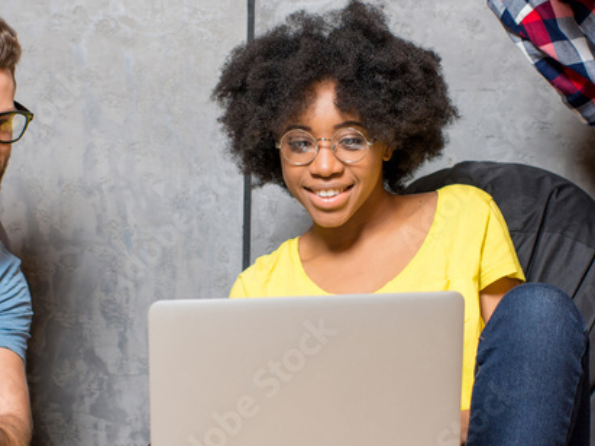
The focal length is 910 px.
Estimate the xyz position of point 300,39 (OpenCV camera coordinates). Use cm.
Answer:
(1, -35, 172)

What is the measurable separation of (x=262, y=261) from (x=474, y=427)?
56cm

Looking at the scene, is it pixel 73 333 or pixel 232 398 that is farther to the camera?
pixel 73 333

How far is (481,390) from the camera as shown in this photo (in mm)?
1275

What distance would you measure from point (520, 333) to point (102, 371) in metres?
1.21

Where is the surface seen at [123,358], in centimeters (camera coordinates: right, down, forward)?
(-41, 32, 217)

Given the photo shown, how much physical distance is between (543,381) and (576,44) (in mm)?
744

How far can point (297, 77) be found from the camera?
1.61 meters

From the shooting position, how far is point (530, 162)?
2141 mm

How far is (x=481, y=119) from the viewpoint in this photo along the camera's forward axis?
6.98 ft

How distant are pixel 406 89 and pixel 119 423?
3.56 feet

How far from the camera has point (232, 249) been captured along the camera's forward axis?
7.10ft

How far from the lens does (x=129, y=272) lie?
7.08 feet

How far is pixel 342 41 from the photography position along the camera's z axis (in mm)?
1673

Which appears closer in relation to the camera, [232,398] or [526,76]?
[232,398]

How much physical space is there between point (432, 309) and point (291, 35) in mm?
821

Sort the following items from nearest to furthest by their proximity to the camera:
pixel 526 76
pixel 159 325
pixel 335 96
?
1. pixel 159 325
2. pixel 335 96
3. pixel 526 76

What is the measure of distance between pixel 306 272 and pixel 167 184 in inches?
24.8

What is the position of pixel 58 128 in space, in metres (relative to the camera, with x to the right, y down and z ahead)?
(-0.56, -0.22, 2.13)

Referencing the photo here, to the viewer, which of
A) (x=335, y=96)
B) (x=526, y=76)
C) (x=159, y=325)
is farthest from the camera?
(x=526, y=76)

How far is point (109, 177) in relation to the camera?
2140 millimetres

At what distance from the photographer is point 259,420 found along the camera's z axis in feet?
3.53

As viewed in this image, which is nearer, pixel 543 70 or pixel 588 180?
pixel 543 70
